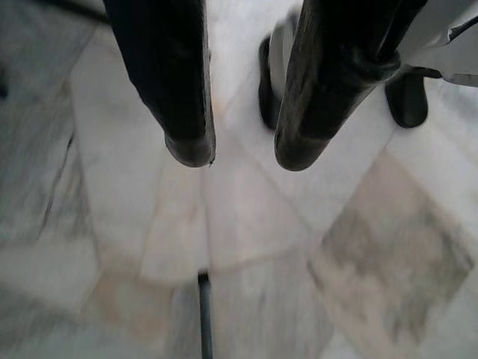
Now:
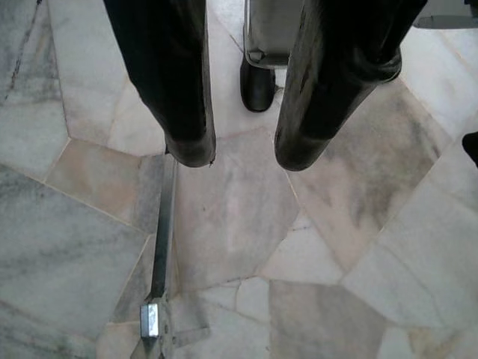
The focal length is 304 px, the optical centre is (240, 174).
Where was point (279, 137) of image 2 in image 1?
on the gripper
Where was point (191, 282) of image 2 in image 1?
hidden
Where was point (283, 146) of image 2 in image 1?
on the gripper
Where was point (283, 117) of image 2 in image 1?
on the gripper
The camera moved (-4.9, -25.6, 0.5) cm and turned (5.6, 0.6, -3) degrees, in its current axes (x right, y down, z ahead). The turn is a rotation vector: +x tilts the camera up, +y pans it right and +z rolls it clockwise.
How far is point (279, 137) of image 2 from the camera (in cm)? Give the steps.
Match in image 1: it moves with the camera, so can't triangulate
Estimated depth ≈ 9.8 cm
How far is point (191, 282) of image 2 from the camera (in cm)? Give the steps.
Match in image 1: hidden, so can't triangulate
Estimated depth ≈ 65.4 cm
